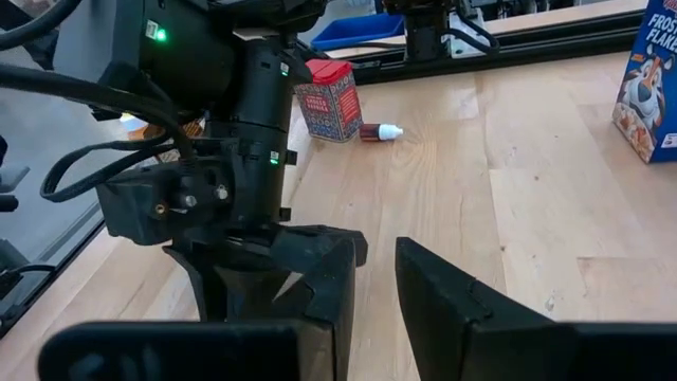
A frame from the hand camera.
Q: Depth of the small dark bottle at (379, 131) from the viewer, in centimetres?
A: 38.1
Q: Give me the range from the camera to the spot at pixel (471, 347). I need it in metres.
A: 0.057
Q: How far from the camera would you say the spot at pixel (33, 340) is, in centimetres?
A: 29.3
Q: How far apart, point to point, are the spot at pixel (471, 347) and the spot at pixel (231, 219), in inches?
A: 6.4
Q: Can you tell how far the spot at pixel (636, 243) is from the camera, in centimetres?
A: 22.9
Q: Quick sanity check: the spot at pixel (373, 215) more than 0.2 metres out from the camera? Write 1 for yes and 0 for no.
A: 1
